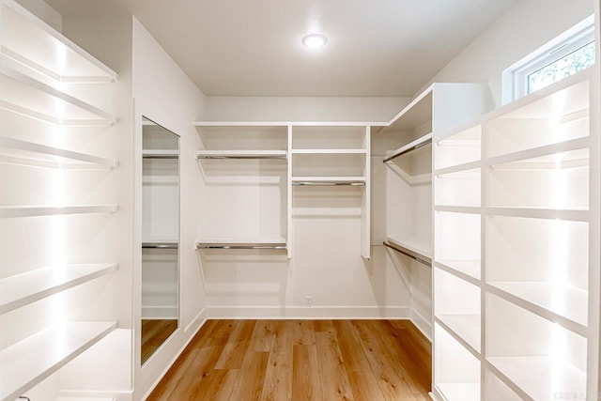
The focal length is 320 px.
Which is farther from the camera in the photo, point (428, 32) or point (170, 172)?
point (170, 172)

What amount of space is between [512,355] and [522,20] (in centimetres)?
189

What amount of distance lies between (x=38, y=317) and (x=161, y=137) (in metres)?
1.42

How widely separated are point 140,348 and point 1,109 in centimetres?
164

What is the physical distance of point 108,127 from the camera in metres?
2.08

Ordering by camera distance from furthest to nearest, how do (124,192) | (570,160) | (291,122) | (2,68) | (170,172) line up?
1. (291,122)
2. (170,172)
3. (124,192)
4. (570,160)
5. (2,68)

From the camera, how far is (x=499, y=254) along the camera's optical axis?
165cm

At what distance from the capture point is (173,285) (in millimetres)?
2760

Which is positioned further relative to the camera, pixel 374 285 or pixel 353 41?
pixel 374 285

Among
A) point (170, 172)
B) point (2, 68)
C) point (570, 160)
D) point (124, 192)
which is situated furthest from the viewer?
point (170, 172)

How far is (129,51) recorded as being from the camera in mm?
2076

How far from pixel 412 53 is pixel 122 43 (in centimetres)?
214

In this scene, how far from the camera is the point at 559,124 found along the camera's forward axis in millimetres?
1565

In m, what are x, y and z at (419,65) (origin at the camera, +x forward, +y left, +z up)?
(2.87, -1.05, 1.20)

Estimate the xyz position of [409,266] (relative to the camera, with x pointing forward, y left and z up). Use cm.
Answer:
(376, -127, -76)

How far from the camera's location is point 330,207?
3734 millimetres

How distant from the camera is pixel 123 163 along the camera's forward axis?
2.09 m

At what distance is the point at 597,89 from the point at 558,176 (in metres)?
0.68

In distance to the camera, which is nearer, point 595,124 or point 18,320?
point 595,124

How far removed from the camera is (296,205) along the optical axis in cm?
373

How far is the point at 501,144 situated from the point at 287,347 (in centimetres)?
241

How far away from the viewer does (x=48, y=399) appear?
203cm

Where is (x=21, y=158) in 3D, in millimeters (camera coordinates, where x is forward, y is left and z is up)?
(1811, 1564, 237)
